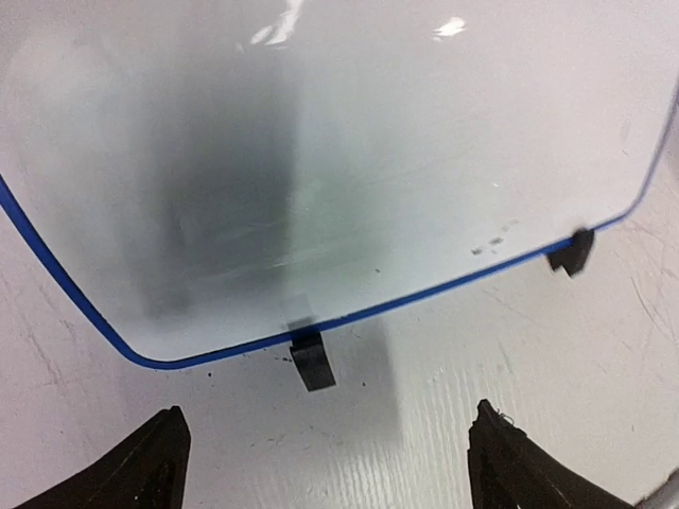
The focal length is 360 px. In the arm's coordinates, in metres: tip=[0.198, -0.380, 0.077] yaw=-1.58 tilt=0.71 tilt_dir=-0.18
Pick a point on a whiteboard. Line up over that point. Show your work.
Whiteboard: pixel (318, 159)
Where the gripper would land: (308, 392)
Gap right in the image: about -0.007 m, after correcting for the viewing angle (in raw pixels, the point is right of the landing spot)
Gap up in the image: about 0.075 m
Image right, in the arm's axes = (cos(yaw), sin(yaw)) = (cos(-1.58), sin(-1.58)) = (-0.009, -1.000)
Image up, in the arm's axes = (-sin(yaw), cos(yaw)) = (1.000, -0.009)
Move = gap right * image right + gap up * image up = -0.007 * (-0.009, -1.000) + 0.075 * (1.000, -0.009) = (0.075, 0.006) m
New position = tip + move = (0.198, -0.380) + (0.075, 0.006) = (0.273, -0.374) m
Distance to move = sqrt(0.075^2 + 0.006^2) = 0.075 m
Already lined up (within 0.02 m)? 0.075 >= 0.02, so no
